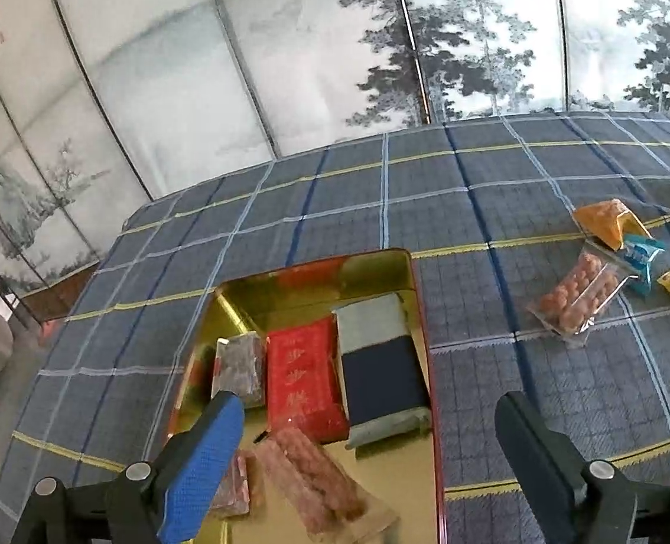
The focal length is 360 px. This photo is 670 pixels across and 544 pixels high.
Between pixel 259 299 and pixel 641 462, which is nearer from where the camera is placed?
pixel 641 462

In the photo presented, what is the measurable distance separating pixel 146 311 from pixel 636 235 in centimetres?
55.1

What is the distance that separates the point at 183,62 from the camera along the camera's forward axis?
913 millimetres

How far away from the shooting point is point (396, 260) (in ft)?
0.94

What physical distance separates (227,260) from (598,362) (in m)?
0.41

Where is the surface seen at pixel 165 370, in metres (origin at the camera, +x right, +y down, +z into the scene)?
(-0.176, 0.096, 0.334)

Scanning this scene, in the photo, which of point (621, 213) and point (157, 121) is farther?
point (157, 121)

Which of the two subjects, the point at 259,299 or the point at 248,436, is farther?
the point at 259,299

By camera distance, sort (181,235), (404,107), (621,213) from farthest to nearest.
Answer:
(404,107)
(181,235)
(621,213)

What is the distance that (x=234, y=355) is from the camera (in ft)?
0.92

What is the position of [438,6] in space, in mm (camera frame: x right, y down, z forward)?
(256, -728, 766)

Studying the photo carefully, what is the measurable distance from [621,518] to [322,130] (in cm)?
115.2

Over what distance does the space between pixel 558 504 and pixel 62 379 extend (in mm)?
544

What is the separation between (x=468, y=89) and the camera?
3.043 ft

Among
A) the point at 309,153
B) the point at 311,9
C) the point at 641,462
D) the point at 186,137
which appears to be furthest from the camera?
the point at 186,137

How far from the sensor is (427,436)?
0.21 metres

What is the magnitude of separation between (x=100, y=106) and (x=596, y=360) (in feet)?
4.58

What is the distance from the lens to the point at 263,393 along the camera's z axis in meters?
0.26

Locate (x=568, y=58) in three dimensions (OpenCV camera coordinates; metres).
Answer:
(0.702, -0.695, 0.822)

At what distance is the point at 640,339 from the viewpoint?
0.20m

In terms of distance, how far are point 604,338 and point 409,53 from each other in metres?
0.93

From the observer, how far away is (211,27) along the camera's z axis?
33.48 inches

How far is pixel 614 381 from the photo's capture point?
18.8 cm
